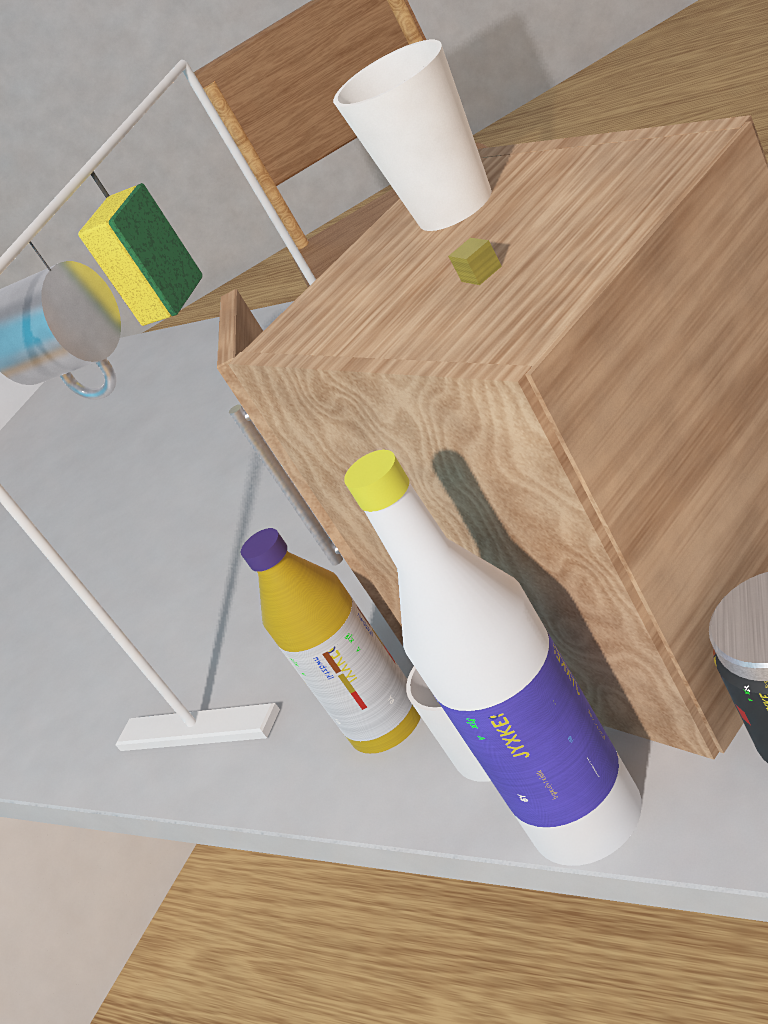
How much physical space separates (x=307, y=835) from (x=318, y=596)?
181 mm

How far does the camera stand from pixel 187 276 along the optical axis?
112.8 centimetres

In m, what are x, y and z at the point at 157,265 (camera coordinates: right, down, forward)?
(-0.190, -0.207, 1.095)

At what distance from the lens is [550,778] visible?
767mm

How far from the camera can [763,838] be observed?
76.5 centimetres

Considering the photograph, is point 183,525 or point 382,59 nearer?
point 382,59

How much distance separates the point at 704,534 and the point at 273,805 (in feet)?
1.324

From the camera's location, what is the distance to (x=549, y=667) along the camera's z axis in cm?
74.4

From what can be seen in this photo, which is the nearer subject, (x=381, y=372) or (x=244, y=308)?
(x=381, y=372)

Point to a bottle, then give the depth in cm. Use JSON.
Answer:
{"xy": [500, 678], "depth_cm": 72.3}

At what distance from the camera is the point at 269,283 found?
151.83 inches

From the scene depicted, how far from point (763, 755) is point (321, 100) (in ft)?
6.455

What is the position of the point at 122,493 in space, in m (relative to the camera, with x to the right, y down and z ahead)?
(-0.306, -0.022, 1.527)

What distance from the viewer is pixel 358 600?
113.9 cm

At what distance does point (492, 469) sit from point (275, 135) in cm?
191.1

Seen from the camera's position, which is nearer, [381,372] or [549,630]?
[381,372]

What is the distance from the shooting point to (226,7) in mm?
3657

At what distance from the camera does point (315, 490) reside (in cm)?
91.4

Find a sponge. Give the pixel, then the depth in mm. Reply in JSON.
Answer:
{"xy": [141, 254], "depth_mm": 1080}
